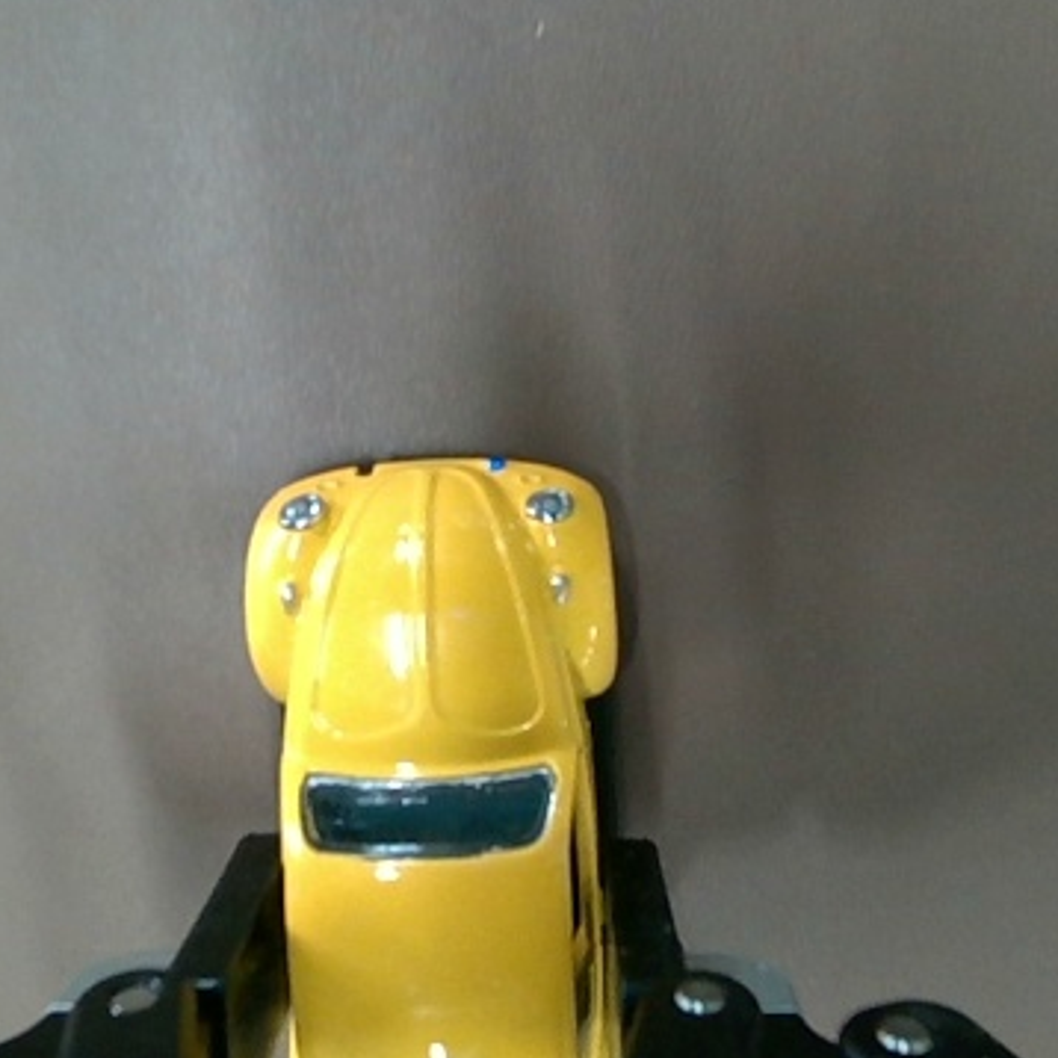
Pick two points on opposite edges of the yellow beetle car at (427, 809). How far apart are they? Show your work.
Real size ≈ 3.7 cm
Edge pixels: (283, 811), (593, 808)
Size in the image = √((593 − 283)² + (811 − 808)²) = 310 px
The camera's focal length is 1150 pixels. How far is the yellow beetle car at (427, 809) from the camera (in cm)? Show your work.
Depth = focal length × real size / size in the image = 1150 × 3.7 / 310 = 13.7 cm
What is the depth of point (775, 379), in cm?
15.3
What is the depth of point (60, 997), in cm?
16.5
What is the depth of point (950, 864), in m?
0.162
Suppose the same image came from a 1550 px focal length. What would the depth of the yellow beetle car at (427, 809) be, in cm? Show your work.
Depth = focal length × real size / size in the image = 1550 × 3.7 / 310 = 18.5 cm
